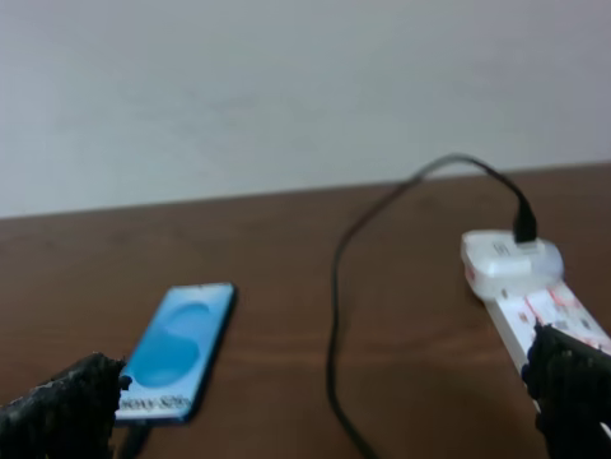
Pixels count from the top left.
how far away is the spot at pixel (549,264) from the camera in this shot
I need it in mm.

323 mm

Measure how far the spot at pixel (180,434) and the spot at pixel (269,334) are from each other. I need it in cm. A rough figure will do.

11 cm

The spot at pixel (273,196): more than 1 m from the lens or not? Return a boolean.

false

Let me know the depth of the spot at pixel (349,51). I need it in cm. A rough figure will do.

54 cm

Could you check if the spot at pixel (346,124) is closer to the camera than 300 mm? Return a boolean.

false

